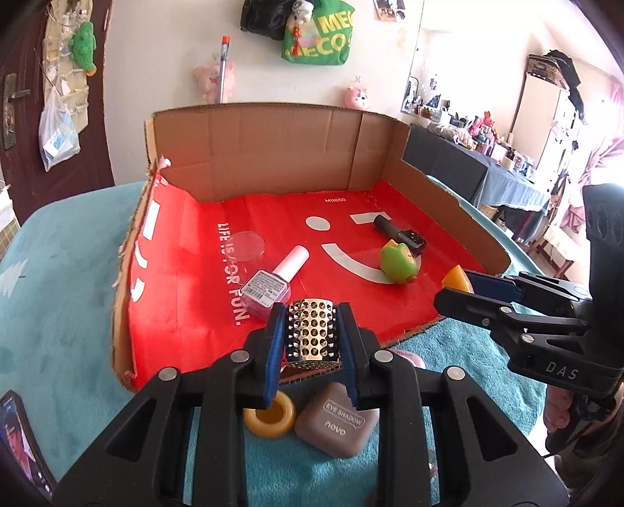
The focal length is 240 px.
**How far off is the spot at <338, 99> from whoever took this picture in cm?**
Depth: 113.8 centimetres.

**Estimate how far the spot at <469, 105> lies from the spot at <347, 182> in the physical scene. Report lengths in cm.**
~175.4 centimetres

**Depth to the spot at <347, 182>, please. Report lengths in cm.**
It's 37.9 centimetres away.

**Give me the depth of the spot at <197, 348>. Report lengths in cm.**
About 15.5 centimetres from the camera.

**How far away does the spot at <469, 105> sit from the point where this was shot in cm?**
It's about 127.6 centimetres away.

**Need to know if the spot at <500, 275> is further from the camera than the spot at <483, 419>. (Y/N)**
Y.

